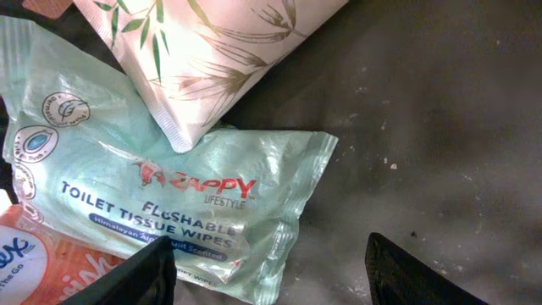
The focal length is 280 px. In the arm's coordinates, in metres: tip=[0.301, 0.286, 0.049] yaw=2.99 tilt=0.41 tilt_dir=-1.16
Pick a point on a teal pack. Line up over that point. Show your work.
Teal pack: at (117, 191)
Going straight down, the gripper lands at: (275, 238)
Error right in the picture ≈ -0.058 m
Error up in the picture ≈ 0.017 m
Picture right, in the arm's axes = (cos(yaw), sin(yaw)) = (cos(2.99), sin(2.99)) = (-0.989, 0.151)
Picture up, in the arm's axes = (-sin(yaw), cos(yaw)) = (-0.151, -0.989)
Move = error right · picture right + error up · picture up = -0.058 · (-0.989, 0.151) + 0.017 · (-0.151, -0.989) = (0.055, -0.026) m
Goal = tip + move = (0.301, 0.286) + (0.055, -0.026) = (0.356, 0.260) m
Distance to move = √(0.055² + (-0.026)²) = 0.061 m
Lined up before moving (within 0.02 m)? 0.061 ≥ 0.02, so no
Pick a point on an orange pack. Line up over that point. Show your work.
Orange pack: at (76, 263)
Going straight down, the gripper lands at: (275, 238)
Error right in the picture ≈ -0.079 m
Error up in the picture ≈ -0.013 m
Picture right, in the arm's axes = (cos(yaw), sin(yaw)) = (cos(2.99), sin(2.99)) = (-0.989, 0.151)
Picture up, in the arm's axes = (-sin(yaw), cos(yaw)) = (-0.151, -0.989)
Move = error right · picture right + error up · picture up = -0.079 · (-0.989, 0.151) + (-0.013) · (-0.151, -0.989) = (0.080, 0.001) m
Goal = tip + move = (0.301, 0.286) + (0.080, 0.001) = (0.381, 0.287) m
Distance to move = √(0.080² + 0.001²) = 0.080 m
Lined up before moving (within 0.02 m)? 0.080 ≥ 0.02, so no
